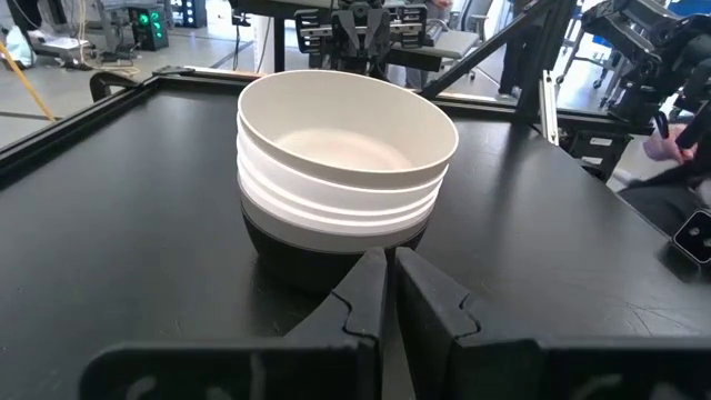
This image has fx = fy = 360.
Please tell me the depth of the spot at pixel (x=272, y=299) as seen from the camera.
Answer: Approximately 27.7cm.
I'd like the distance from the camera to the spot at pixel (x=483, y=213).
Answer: I'd estimate 41.3cm.
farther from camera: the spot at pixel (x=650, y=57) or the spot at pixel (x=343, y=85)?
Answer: The spot at pixel (x=650, y=57).
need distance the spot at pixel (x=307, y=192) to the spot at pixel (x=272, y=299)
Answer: approx 10.6cm
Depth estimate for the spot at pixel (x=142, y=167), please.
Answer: Roughly 42.4cm.
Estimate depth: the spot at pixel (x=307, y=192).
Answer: Around 21.8cm.
